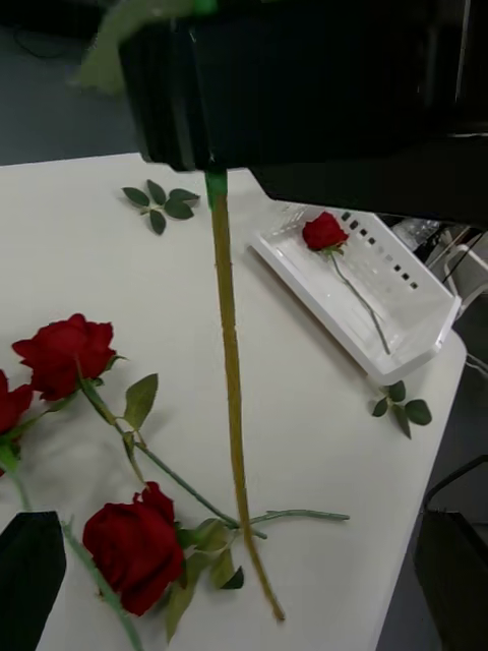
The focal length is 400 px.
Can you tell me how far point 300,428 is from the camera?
1.753ft

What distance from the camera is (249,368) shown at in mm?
548

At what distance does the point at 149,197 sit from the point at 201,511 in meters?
0.47

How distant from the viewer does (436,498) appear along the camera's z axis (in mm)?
1684

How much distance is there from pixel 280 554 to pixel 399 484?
240 mm

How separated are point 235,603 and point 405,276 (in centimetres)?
66.5

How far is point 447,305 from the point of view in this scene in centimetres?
76.0

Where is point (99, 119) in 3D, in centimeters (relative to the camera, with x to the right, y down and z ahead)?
(-72.5, -105.0, 201.0)

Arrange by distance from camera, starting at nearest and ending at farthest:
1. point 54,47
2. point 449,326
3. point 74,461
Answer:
point 74,461 < point 449,326 < point 54,47

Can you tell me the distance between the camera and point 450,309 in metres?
0.73

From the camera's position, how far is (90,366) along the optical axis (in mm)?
364

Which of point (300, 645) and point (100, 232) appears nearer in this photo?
point (300, 645)

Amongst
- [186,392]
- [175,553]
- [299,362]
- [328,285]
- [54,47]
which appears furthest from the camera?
[54,47]

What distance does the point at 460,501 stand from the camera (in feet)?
5.72

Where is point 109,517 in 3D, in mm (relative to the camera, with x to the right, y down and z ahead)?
(-105, 152, 314)

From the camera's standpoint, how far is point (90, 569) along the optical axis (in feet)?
0.94

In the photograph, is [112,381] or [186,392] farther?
[186,392]

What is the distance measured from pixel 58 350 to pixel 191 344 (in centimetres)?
19.7

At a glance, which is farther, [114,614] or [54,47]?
[54,47]

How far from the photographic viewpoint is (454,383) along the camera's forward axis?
2.699 feet

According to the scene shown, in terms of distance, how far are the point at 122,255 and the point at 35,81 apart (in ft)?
6.39

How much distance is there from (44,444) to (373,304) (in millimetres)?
647

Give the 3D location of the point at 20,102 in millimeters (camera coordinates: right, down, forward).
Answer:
(-999, -1013, 1783)
